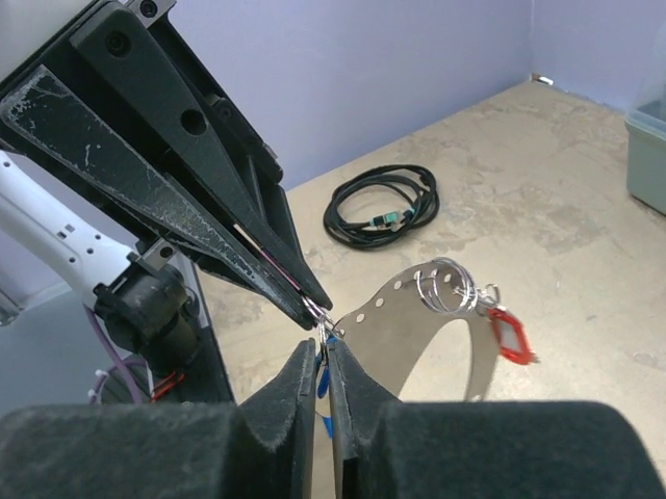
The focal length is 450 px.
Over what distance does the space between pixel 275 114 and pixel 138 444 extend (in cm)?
75.0

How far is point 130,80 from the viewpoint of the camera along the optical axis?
0.491ft

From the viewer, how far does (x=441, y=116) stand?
874 millimetres

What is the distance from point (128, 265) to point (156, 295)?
0.04 metres

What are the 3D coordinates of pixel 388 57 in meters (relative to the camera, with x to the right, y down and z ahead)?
(0.094, -0.325, 0.768)

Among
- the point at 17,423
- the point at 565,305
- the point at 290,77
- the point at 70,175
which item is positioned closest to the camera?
the point at 17,423

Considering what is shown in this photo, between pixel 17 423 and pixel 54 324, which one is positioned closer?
pixel 17 423

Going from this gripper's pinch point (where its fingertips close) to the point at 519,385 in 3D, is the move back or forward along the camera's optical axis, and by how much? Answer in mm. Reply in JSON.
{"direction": "forward", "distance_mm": 286}

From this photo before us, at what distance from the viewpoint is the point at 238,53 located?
667 mm

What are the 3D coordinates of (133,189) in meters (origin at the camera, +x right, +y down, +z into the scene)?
(-0.069, -0.021, 0.155)

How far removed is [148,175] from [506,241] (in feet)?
1.66

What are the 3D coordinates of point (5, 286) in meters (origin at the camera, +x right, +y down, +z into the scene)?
(-0.523, 0.059, 0.708)

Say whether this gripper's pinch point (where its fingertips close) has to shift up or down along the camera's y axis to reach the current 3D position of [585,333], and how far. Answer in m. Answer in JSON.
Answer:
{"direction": "down", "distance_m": 0.047}

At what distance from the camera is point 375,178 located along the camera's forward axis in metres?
0.74

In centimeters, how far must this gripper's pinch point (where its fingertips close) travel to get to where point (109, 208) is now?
10.9

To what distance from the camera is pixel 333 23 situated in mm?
702

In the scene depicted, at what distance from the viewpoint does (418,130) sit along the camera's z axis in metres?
0.83

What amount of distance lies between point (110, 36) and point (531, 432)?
0.17 metres

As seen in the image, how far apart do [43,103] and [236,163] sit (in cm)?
7.7

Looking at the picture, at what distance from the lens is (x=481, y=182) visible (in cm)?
67.5

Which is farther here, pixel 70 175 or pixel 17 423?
pixel 70 175

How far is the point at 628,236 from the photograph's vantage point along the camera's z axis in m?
0.53

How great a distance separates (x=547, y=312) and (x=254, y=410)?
471 mm

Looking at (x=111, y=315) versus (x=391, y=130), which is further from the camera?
(x=391, y=130)

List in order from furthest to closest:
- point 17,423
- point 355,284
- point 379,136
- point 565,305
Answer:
point 379,136, point 355,284, point 565,305, point 17,423

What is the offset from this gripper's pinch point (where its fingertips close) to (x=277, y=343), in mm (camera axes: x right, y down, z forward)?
(-64, 76, 401)

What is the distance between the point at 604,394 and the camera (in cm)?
40.4
